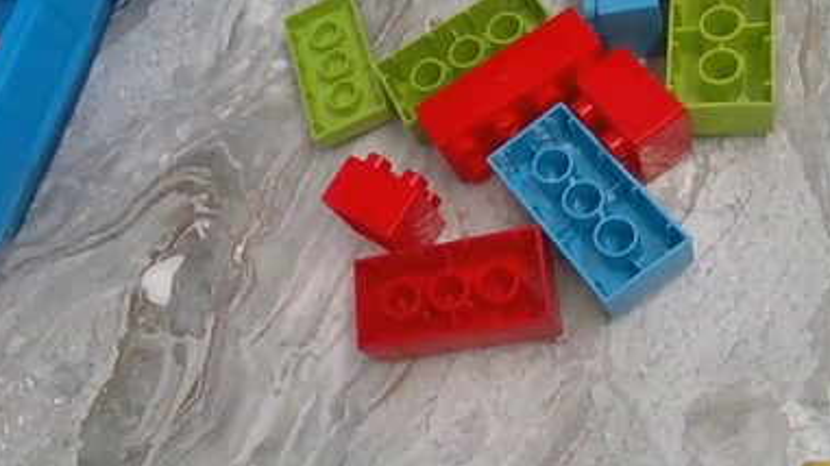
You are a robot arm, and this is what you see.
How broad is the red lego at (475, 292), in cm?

About 3.5 cm.

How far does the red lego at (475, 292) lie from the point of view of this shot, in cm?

About 27.4 cm.

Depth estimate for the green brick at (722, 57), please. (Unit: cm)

About 27.1 cm.

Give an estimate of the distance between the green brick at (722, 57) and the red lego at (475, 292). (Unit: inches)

About 4.3 in.

